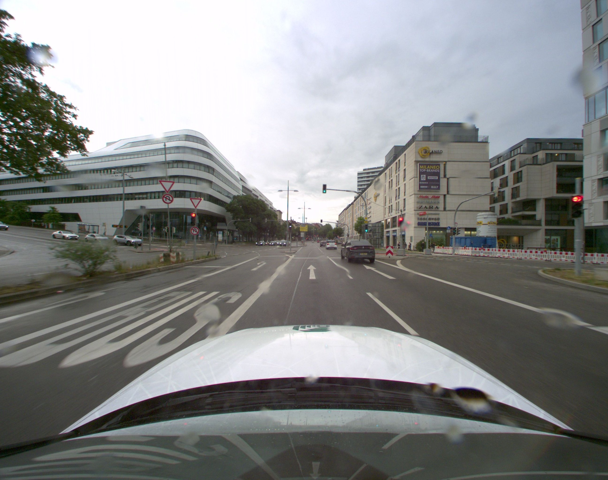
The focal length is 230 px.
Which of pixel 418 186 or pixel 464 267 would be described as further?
pixel 418 186

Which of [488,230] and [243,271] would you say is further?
[488,230]

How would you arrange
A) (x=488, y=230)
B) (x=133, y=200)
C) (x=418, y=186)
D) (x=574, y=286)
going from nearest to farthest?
1. (x=574, y=286)
2. (x=488, y=230)
3. (x=418, y=186)
4. (x=133, y=200)

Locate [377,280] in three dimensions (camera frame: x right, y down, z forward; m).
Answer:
(2.60, 1.56, 8.52)

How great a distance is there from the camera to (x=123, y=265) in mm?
10370

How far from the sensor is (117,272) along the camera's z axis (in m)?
9.41

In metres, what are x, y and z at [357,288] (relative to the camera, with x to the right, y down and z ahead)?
(1.58, 1.58, 7.28)

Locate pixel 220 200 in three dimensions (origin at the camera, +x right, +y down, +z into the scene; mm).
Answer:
(-26263, -11361, 67883)

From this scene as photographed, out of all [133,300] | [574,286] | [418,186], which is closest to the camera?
[133,300]

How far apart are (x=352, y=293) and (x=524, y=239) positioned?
58.6 m

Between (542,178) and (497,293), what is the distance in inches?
2247

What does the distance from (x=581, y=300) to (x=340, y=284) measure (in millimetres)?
5993

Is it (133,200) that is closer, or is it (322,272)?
(322,272)

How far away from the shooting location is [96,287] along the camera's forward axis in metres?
7.68

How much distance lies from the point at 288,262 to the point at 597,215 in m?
39.2

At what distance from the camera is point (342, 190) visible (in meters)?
26.4

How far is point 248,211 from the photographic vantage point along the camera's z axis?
76.7 metres

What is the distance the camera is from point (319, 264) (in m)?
14.8

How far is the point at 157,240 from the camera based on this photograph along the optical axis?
162 ft

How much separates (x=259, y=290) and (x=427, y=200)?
45667mm

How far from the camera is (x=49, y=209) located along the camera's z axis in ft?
229

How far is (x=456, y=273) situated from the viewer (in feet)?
33.0

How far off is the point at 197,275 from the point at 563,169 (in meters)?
66.5
